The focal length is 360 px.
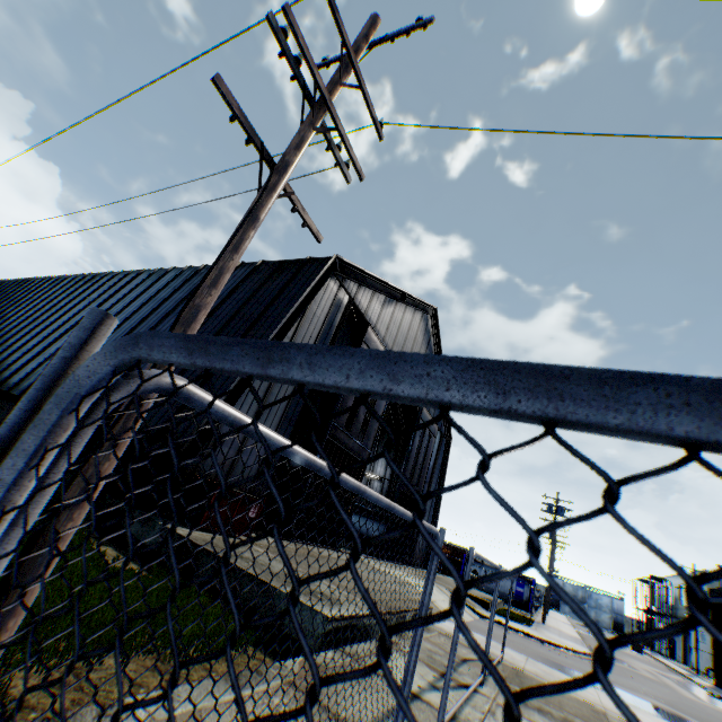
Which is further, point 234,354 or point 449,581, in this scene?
point 449,581

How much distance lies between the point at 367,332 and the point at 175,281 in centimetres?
1074

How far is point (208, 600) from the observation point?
627 centimetres

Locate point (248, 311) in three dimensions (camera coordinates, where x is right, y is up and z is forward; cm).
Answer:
(-446, 195, 1434)

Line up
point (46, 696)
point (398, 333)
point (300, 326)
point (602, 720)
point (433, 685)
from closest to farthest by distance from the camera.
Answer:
point (46, 696) < point (433, 685) < point (602, 720) < point (300, 326) < point (398, 333)

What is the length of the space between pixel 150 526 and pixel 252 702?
609 centimetres

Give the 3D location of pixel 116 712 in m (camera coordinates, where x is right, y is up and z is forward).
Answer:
(-0.27, -0.39, 0.40)

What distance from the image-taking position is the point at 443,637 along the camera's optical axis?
1005cm

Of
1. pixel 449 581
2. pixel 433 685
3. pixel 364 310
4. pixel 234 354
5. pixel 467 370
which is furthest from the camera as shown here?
pixel 449 581

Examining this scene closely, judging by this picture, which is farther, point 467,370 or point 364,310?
point 364,310

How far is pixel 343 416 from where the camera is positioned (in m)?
17.2

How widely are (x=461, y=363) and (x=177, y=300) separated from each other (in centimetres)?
1954

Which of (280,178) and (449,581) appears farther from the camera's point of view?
(449,581)

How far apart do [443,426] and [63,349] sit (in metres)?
32.4

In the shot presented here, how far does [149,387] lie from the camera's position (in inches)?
39.5

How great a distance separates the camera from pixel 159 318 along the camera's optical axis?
16.7 m

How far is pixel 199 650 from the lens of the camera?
4602 mm

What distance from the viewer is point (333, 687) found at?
188 inches

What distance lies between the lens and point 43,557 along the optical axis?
2.81 m

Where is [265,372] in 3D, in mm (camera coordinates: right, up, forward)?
(-145, -18, 549)

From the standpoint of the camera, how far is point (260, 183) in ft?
14.9

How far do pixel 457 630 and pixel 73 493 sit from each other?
473cm

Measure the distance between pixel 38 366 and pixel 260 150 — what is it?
19.3 metres
